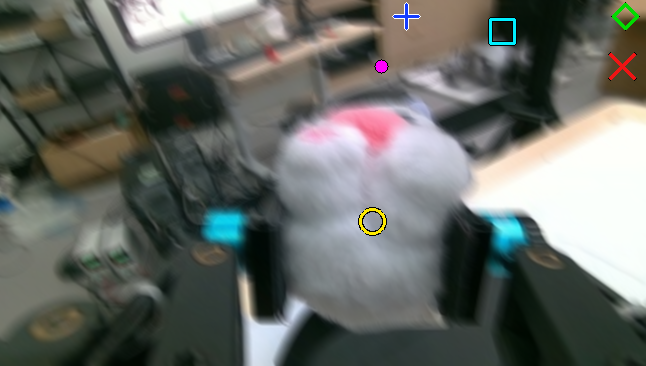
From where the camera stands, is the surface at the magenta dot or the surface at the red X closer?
the surface at the red X
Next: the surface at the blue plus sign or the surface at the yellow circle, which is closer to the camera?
the surface at the yellow circle
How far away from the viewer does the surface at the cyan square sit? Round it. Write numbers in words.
two hundred seventy-nine centimetres
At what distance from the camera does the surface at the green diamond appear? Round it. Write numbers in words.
one hundred sixty-five centimetres
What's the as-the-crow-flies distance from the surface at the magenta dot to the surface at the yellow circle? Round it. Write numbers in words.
two hundred ninety centimetres
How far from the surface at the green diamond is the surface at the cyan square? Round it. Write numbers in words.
one hundred twenty-three centimetres
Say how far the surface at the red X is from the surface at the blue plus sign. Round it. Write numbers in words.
one hundred forty-five centimetres
